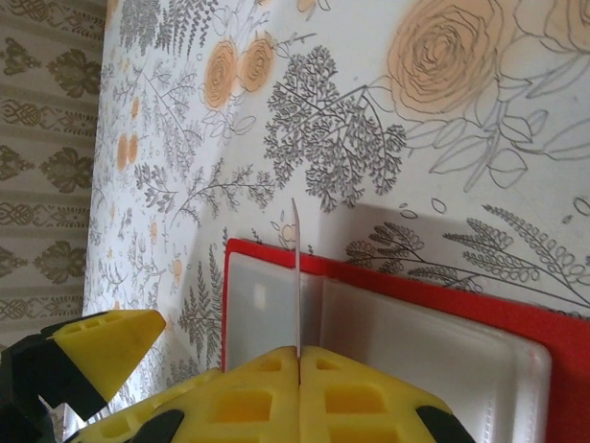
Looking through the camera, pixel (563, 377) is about 8 centimeters away.
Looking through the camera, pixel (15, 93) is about 50 centimeters away.
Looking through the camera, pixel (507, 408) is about 9 centimeters away.
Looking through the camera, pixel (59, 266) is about 57 centimeters away.
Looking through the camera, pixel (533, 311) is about 9 centimeters away.
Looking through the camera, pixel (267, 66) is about 18 centimeters away.
